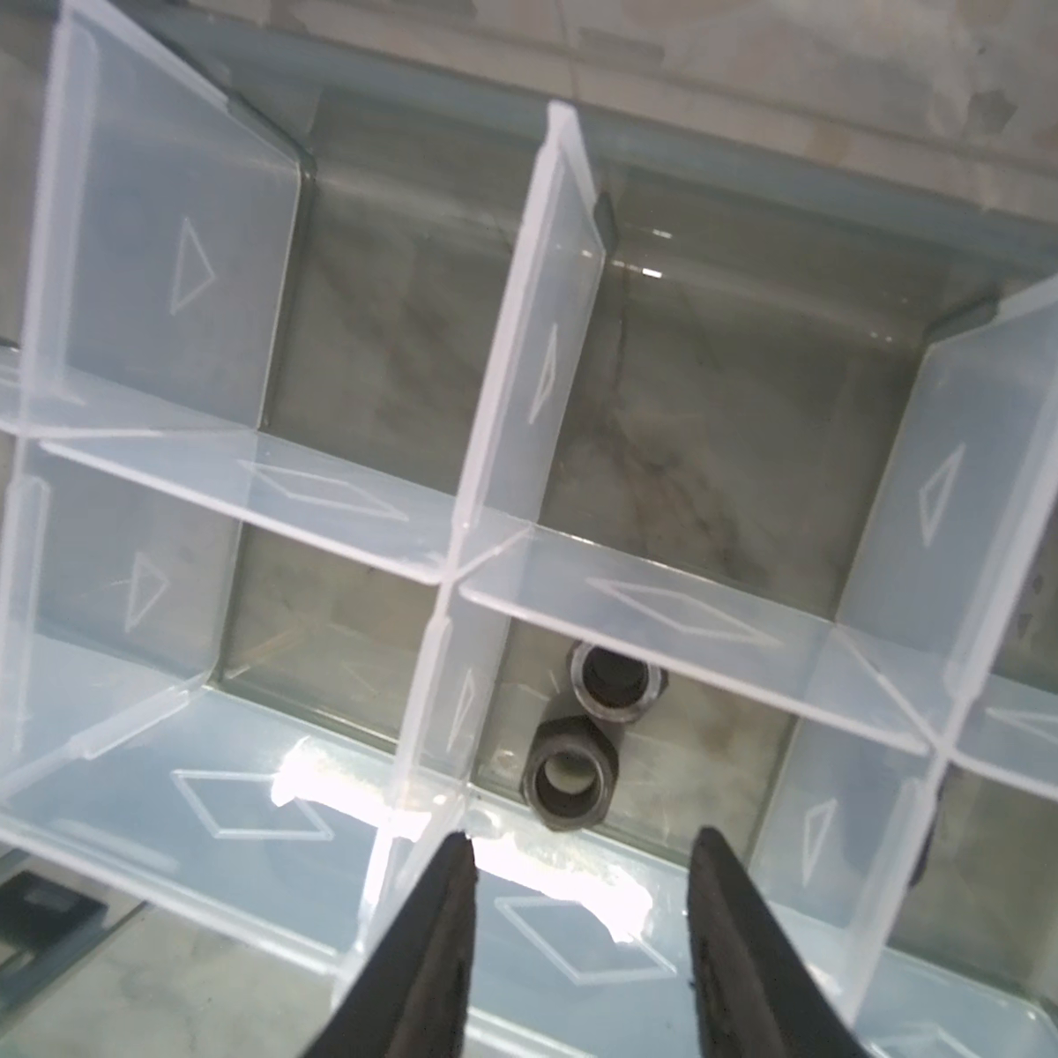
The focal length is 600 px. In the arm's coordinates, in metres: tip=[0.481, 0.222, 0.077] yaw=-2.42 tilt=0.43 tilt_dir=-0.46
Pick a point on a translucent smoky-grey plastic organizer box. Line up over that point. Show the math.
Translucent smoky-grey plastic organizer box: at (46, 721)
Where the gripper would land: (610, 742)
Error right in the image ≈ -0.102 m
Error up in the image ≈ 0.015 m
Image right, in the arm's axes = (cos(yaw), sin(yaw)) = (cos(-2.42), sin(-2.42)) = (-0.751, -0.661)
Image up, in the arm's axes = (-sin(yaw), cos(yaw)) = (0.661, -0.751)
Move = error right × image right + error up × image up = -0.102 × (-0.751, -0.661) + 0.015 × (0.661, -0.751) = (0.087, 0.056) m
New position = tip + move = (0.481, 0.222) + (0.087, 0.056) = (0.568, 0.278) m
Length of the move = √(0.087² + 0.056²) = 0.103 m
Lined up before moving (within 0.02 m)? 0.103 ≥ 0.02, so no
